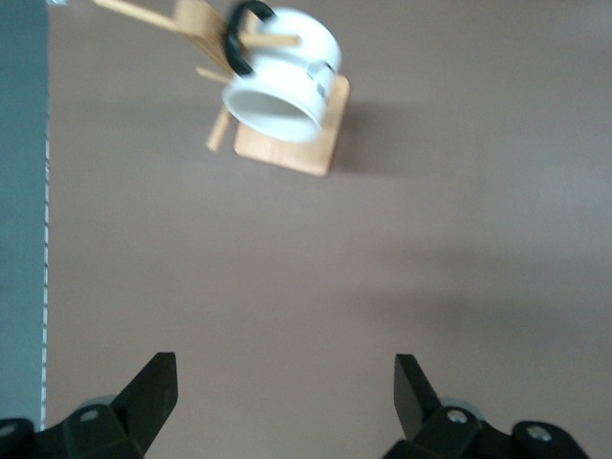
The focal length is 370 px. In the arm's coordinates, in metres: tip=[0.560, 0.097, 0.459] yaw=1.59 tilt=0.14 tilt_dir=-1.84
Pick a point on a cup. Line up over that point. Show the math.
Cup: at (282, 72)
Going straight down, the gripper lands at: (341, 257)
Gap right in the image ≈ -0.030 m
Gap up in the image ≈ 0.192 m
Image right, in the arm's axes = (cos(yaw), sin(yaw)) = (cos(1.59), sin(1.59)) = (-0.019, 1.000)
Image up, in the arm's axes = (-sin(yaw), cos(yaw)) = (-1.000, -0.019)
Move = gap right * image right + gap up * image up = -0.030 * (-0.019, 1.000) + 0.192 * (-1.000, -0.019) = (-0.191, -0.034) m
New position = tip + move = (0.560, 0.097) + (-0.191, -0.034) = (0.369, 0.063) m
Distance to move = sqrt((-0.191)^2 + (-0.034)^2) = 0.194 m
Lined up already (within 0.02 m)? 0.194 >= 0.02, so no
